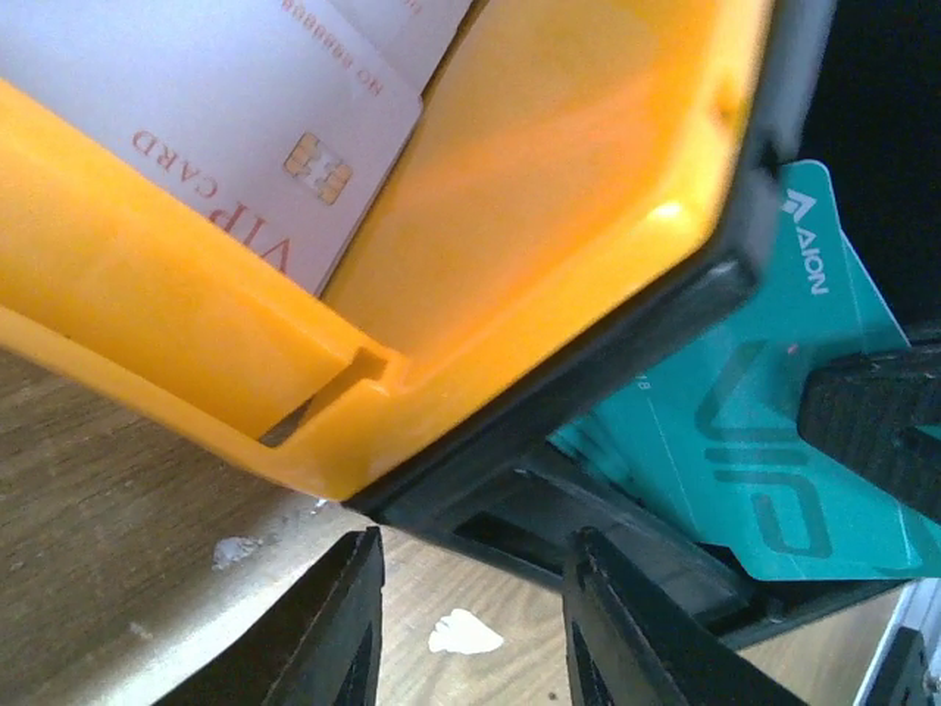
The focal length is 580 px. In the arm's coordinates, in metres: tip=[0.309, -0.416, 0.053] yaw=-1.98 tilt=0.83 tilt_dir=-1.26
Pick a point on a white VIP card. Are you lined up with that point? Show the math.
White VIP card: at (256, 109)
Going straight down, the gripper lands at: (470, 565)
Error right in the picture ≈ -0.029 m
Error up in the picture ≈ 0.077 m
Picture right, in the arm's axes = (cos(yaw), sin(yaw)) = (cos(-1.98), sin(-1.98)) = (-0.398, -0.917)
Picture up, in the arm's axes = (-sin(yaw), cos(yaw)) = (0.917, -0.398)
Move = error right × picture right + error up × picture up = -0.029 × (-0.398, -0.917) + 0.077 × (0.917, -0.398) = (0.082, -0.004) m
Target = tip + move = (0.309, -0.416) + (0.082, -0.004) = (0.391, -0.420) m
Distance to move = √(0.082² + (-0.004)²) = 0.082 m
Lined up (within 0.02 m)? 0.082 ≥ 0.02, so no
